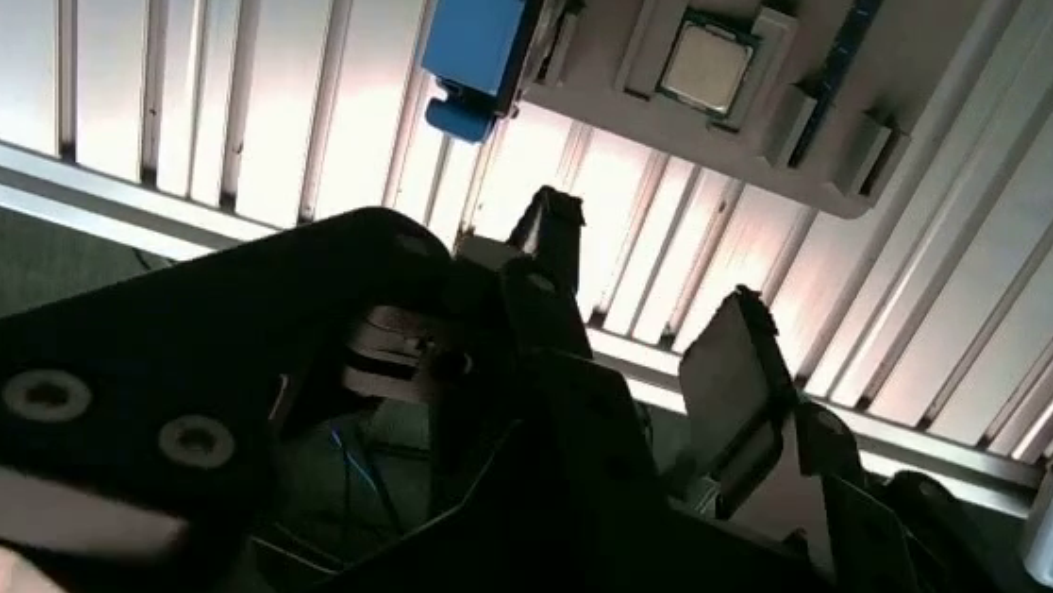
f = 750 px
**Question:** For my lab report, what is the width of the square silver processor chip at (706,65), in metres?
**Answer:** 0.032 metres

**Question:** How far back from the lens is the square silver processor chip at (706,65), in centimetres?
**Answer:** 32.5 centimetres

